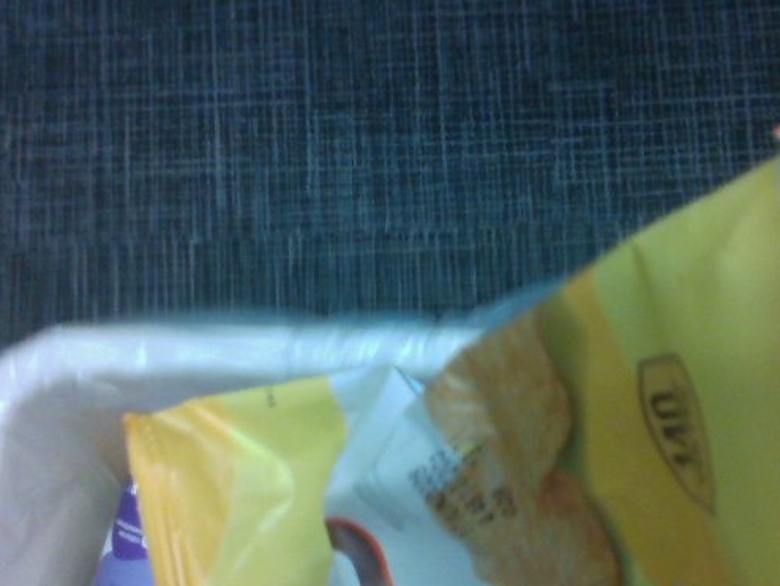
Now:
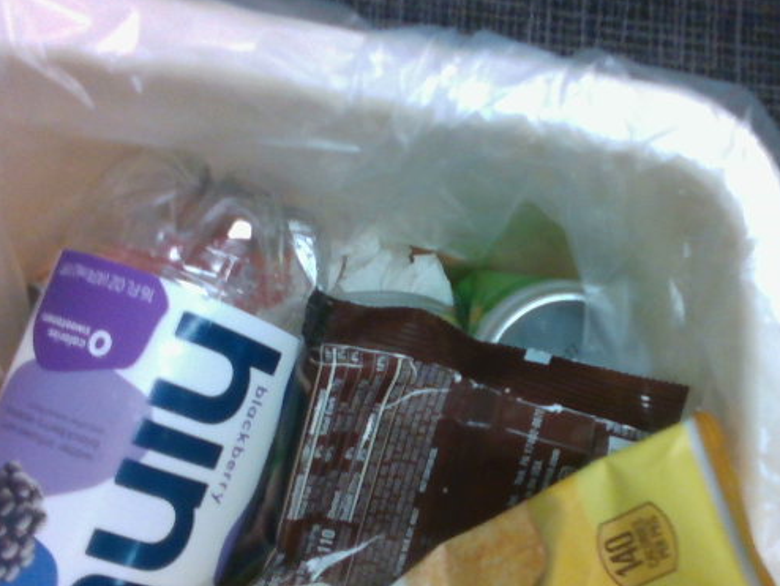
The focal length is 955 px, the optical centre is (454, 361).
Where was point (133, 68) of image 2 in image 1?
[148, 375]
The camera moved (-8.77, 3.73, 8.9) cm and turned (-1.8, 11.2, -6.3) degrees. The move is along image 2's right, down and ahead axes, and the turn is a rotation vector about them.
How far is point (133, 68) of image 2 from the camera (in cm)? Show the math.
Match in image 1: (148, 375)
Lens distortion: small
Without the rotation = (148, 375) rotated by (1.8, -11.2, 6.3) degrees = (-72, 297)
Shift in y = 297 - 68 = 229 px
Pixels from centre = 297 - 361 = -64 px
Depth = (focal length · move down - pixels from centre · move ahead) / shift = (955 · 3.73 - (-64) · 8.9) / 229 = (3562.15 - (-569.6)) / 229 = 4131.75 / 229 = 18.0 cm
